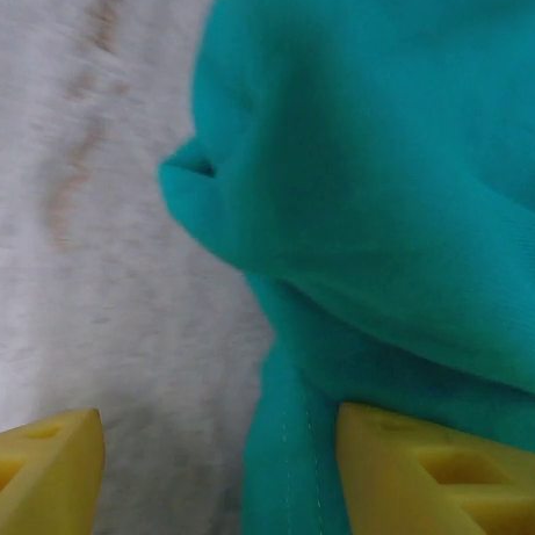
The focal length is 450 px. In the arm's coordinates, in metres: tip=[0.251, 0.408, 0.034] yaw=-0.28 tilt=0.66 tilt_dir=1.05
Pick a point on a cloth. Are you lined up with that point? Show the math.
Cloth: at (436, 212)
Going straight down, the gripper lands at: (207, 417)
Offset right in the picture ≈ 0.028 m
Offset up in the picture ≈ 0.036 m
Picture right, in the arm's axes = (cos(yaw), sin(yaw)) = (cos(-0.28), sin(-0.28)) = (0.961, -0.276)
Picture up, in the arm's axes = (-sin(yaw), cos(yaw)) = (0.276, 0.961)
Move = offset right × picture right + offset up × picture up = 0.028 × (0.961, -0.276) + 0.036 × (0.276, 0.961) = (0.037, 0.027) m
New position = tip + move = (0.251, 0.408) + (0.037, 0.027) = (0.288, 0.435) m
Length of the move = √(0.037² + 0.027²) = 0.046 m
Lined up (within 0.02 m)? 0.046 ≥ 0.02, so no
